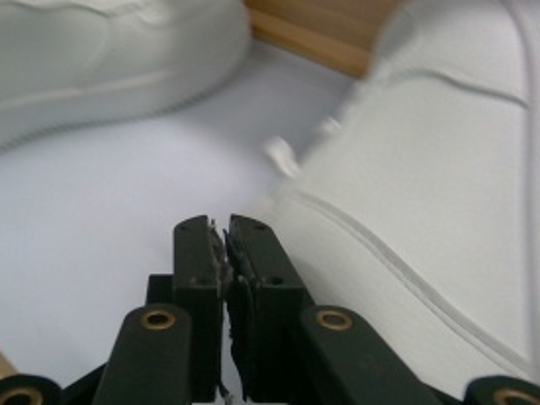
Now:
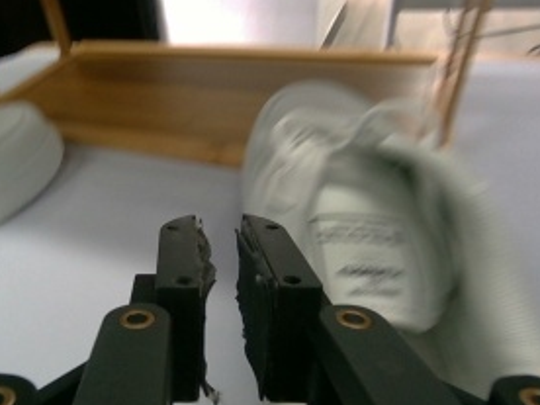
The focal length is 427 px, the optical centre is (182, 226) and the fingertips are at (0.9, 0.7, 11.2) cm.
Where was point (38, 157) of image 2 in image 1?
[223, 44]
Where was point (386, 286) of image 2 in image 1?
out of view
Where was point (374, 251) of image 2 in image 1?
out of view
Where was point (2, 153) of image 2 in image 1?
[192, 29]
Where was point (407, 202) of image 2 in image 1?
out of view
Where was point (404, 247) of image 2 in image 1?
out of view
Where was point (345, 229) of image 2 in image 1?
out of view
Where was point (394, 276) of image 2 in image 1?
out of view
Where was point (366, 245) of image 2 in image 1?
out of view
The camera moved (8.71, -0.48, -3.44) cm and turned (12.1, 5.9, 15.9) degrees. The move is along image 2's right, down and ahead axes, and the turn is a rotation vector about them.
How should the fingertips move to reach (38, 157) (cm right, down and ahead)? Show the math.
In image 1: (223, 44)
Lens distortion: small
With the camera's turn undone = (223, 44) rotated by (-12.1, -5.9, -15.9) degrees = (142, 144)
Disparity in x = 142 - 38 = 104 px
Pixels from centre = 142 - 182 = -40 px
Depth = (focal length * move right - pixels from centre * move ahead) / disparity = (427 * 8.71 - (-40) * (-3.44)) / 104 = (3719.17 - 137.6) / 104 = 3581.57 / 104 = 34.4 cm
Right of the camera = (x - centre x) * depth / focal length = (38 - 182) * 34.4 / 427 = -11.6 cm
Down from the camera = (y - centre y) * depth / focal length = (157 - 226) * 34.4 / 427 = -5.6 cm
Offset = (right, down, depth) - fingertips = (-11.6, -5.6, 34.4) - (0.9, 0.7, 11.2) = (-12.5, -6.3, 23.2) cm
If I closed now, would that point be between the fingertips? no
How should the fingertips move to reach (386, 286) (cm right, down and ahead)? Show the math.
In image 1: out of view, so can't triangulate
Depth by eye: about 16.0 cm
Right of the camera = (x - centre x) * depth / focal length = (386 - 182) * 16.0 / 427 = 7.6 cm
Down from the camera = (y - centre y) * depth / focal length = (286 - 226) * 16.0 / 427 = 2.2 cm
Offset = (right, down, depth) - fingertips = (7.6, 2.2, 16.0) - (0.9, 0.7, 11.2) = (6.7, 1.5, 4.8) cm
If I closed now, would that point be between the fingertips? no
